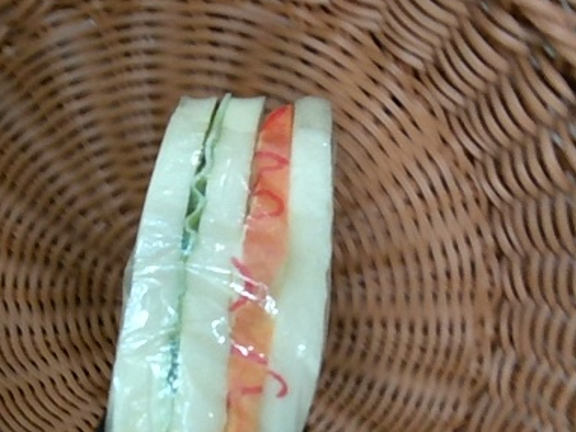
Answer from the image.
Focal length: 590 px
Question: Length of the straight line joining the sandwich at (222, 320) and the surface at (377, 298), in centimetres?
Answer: They're about 9.7 cm apart.

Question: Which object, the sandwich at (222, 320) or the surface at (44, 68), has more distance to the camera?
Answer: That would be the surface at (44, 68).

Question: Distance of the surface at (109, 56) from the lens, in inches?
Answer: Roughly 7.8 in.

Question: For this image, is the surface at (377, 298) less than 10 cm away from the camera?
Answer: no

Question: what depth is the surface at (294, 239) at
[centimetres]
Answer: The surface at (294, 239) sits about 14.0 cm away.

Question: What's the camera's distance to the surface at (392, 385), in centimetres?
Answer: 21.9 cm from the camera.

